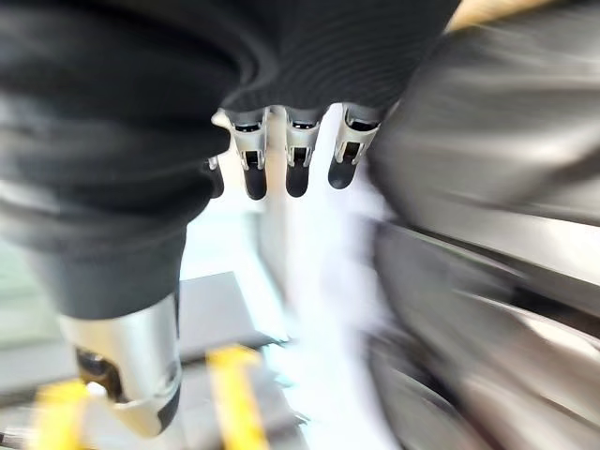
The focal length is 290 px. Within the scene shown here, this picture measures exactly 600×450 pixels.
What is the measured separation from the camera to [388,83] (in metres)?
0.08

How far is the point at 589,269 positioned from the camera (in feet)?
0.54

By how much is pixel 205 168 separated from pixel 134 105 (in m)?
0.02

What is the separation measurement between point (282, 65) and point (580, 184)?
0.20 m

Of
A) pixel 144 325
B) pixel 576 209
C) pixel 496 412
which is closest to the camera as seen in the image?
pixel 144 325

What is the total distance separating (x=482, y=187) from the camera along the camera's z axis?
0.21m

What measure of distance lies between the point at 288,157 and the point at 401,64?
9.2 cm

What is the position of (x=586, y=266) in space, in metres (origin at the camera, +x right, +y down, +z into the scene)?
(0.171, 0.015, 0.167)

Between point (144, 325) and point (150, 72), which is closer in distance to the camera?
point (150, 72)

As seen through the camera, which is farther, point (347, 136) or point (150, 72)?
point (347, 136)

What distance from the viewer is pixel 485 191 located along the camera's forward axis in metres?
0.21

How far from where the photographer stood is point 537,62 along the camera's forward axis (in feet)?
0.57

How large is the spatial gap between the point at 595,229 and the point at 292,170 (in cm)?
17.0

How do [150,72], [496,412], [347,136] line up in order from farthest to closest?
1. [496,412]
2. [347,136]
3. [150,72]

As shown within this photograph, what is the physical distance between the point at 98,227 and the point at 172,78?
0.03m

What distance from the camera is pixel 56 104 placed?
42mm

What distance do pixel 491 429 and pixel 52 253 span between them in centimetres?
30.4

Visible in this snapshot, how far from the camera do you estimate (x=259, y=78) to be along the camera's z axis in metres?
0.07

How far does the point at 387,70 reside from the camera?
0.07 metres

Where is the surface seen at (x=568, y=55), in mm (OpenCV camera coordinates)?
(156, -102, 159)

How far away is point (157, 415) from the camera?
3.16 inches

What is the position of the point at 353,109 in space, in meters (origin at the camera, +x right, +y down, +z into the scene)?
(0.025, -0.047, 0.107)

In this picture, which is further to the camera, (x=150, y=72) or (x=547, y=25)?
(x=547, y=25)
